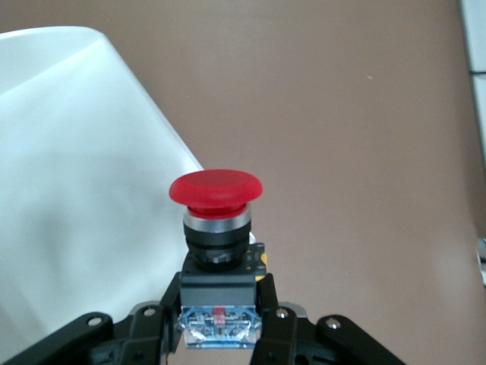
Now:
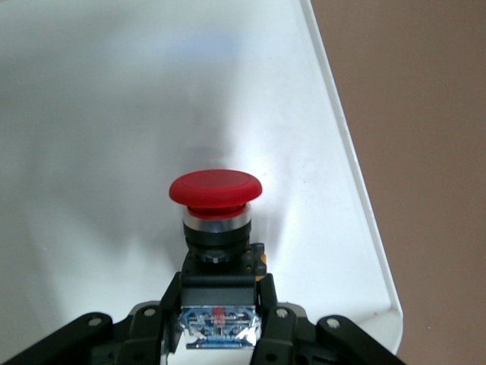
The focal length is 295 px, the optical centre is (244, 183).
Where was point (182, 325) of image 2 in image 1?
on the gripper
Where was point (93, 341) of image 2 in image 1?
on the gripper
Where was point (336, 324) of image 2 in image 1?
on the gripper
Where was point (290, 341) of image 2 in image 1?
on the gripper
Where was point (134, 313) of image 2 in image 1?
on the gripper
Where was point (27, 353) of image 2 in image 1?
on the gripper
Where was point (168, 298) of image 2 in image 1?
on the gripper
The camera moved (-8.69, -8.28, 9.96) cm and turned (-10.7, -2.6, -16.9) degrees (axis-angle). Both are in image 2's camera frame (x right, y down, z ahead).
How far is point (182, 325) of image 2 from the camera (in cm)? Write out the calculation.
Same point in image 1: it moves with the camera, so can't triangulate
Depth by eye ≈ 12.9 cm
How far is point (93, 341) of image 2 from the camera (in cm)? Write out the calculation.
Same point in image 1: it moves with the camera, so can't triangulate
Depth by eye ≈ 10.1 cm
